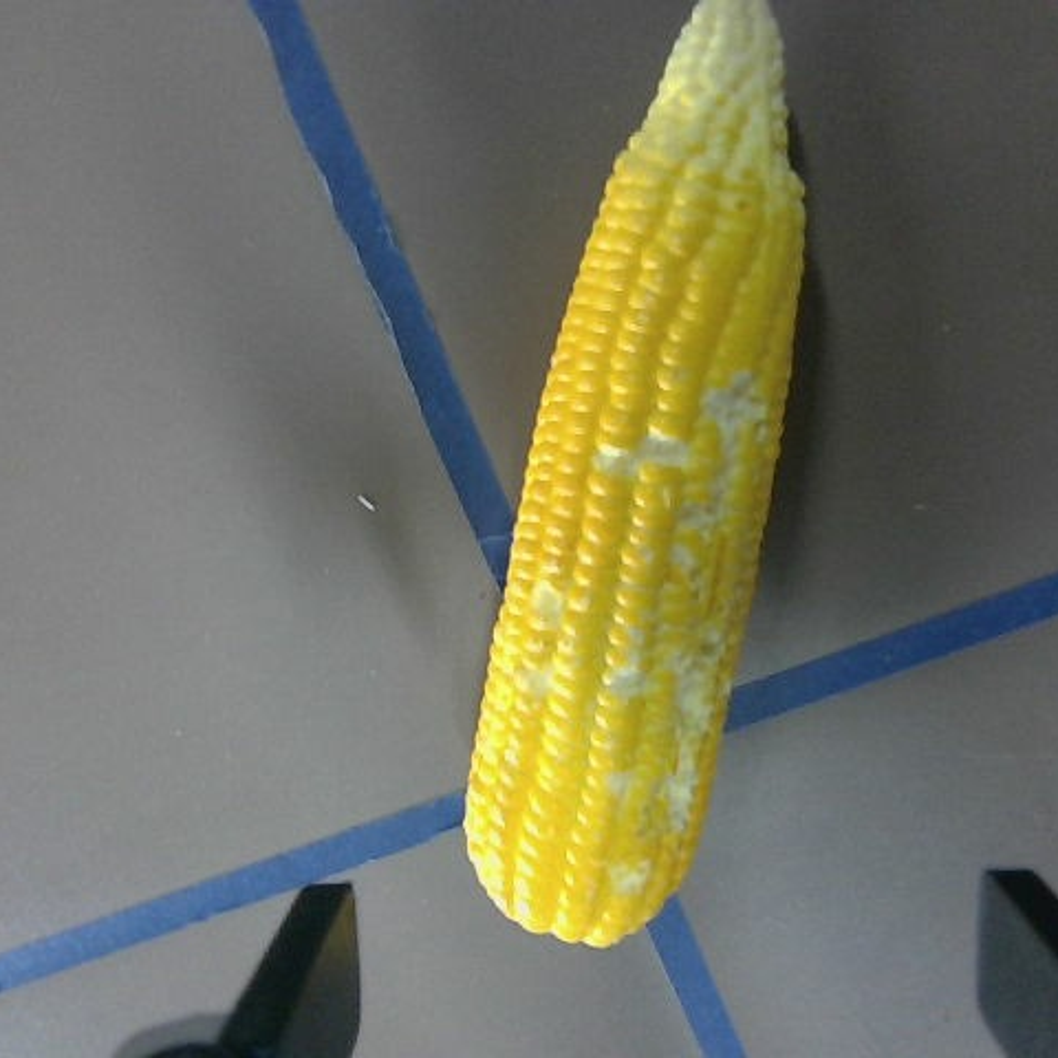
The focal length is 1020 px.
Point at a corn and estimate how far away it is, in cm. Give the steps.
Location: (642, 530)
Opposite edges: (531, 444), (769, 492)
Apparent span = √((769 - 531)² + (492 - 444)²) = 243 px
True span ≈ 4.7 cm
Distance = focal length × true span / apparent span = 1020 × 4.7 / 243 = 19.7 cm
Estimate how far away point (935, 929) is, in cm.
25.8
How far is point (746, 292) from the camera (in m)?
0.183
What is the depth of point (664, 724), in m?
0.195
